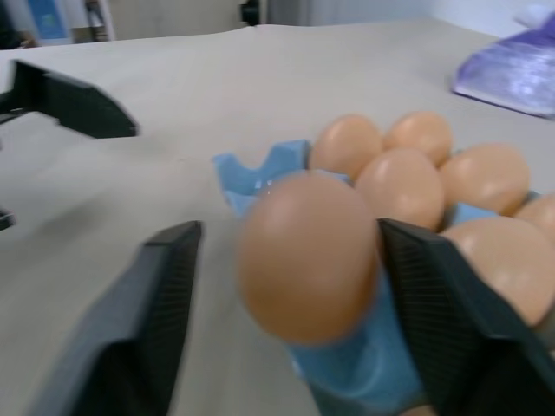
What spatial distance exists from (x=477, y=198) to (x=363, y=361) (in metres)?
0.11

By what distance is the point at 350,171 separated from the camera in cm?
18.0

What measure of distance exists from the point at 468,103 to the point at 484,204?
294 mm

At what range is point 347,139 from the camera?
181mm

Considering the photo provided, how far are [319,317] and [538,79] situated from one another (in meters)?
0.43

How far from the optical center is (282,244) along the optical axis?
84 millimetres

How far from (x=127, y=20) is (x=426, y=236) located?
1.00 m

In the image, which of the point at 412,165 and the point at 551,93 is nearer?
the point at 412,165

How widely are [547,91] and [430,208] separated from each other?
0.34 meters

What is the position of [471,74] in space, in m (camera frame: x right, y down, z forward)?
(0.231, -0.155, 0.394)

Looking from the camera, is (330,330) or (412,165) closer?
(330,330)

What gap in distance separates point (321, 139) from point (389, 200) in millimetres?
63

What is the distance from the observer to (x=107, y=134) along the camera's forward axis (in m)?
0.20

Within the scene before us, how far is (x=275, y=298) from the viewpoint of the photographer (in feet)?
0.27

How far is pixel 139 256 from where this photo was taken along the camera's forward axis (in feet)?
0.25

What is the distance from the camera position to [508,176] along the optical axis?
0.520 ft

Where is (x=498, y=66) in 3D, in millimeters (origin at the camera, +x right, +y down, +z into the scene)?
(250, -157, 376)

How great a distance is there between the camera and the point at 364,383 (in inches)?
3.48

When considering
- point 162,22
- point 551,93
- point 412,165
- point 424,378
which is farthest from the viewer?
point 162,22

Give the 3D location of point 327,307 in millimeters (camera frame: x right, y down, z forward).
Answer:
(13, 24, 81)

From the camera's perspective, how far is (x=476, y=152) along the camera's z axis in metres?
0.17

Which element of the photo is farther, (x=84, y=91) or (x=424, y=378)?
(x=84, y=91)

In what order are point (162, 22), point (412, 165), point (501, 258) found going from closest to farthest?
point (501, 258) < point (412, 165) < point (162, 22)
